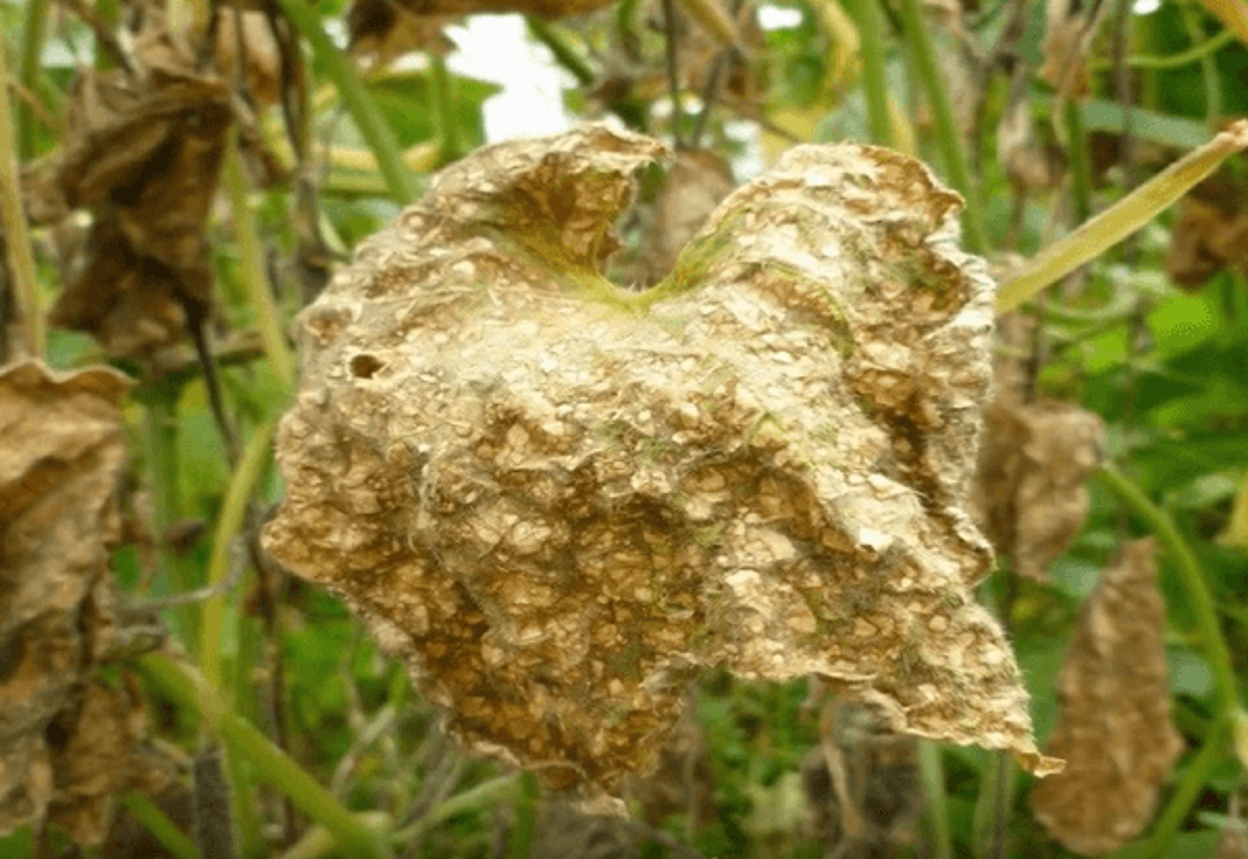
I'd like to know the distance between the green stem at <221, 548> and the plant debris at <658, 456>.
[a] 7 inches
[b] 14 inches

[a]

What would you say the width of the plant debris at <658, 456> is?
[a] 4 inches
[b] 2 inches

[a]

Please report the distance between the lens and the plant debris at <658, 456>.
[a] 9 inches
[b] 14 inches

[b]

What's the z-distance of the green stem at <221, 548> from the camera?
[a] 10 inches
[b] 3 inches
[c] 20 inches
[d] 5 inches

[c]

